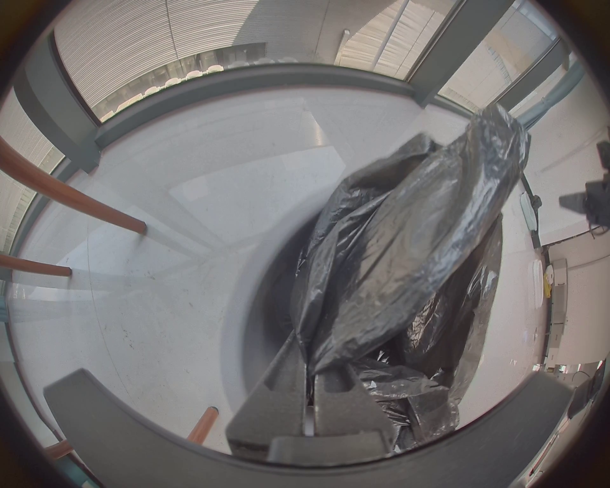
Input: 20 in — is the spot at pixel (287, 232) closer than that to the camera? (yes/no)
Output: yes
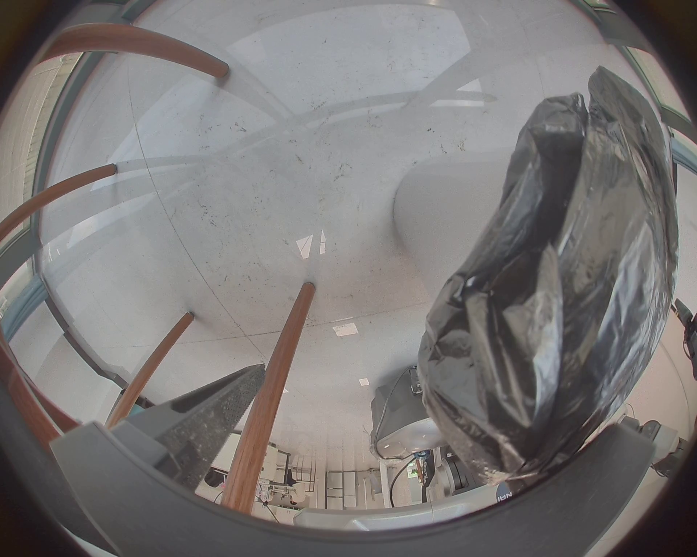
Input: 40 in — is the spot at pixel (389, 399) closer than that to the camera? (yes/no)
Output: yes
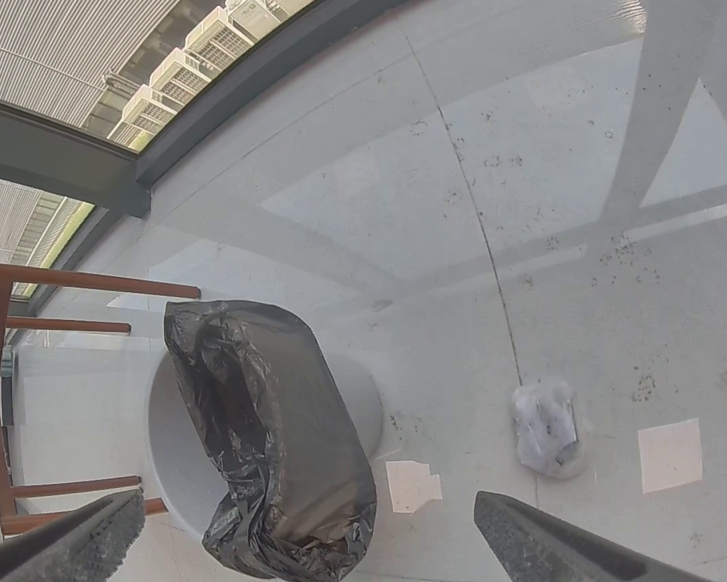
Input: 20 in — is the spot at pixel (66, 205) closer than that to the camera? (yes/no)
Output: no
